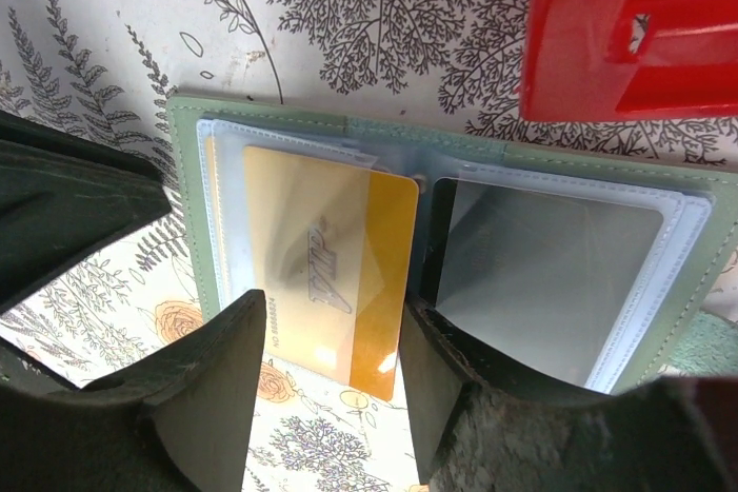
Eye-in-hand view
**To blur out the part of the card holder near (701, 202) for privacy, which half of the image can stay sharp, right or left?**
left

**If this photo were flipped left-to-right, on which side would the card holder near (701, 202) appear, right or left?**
left

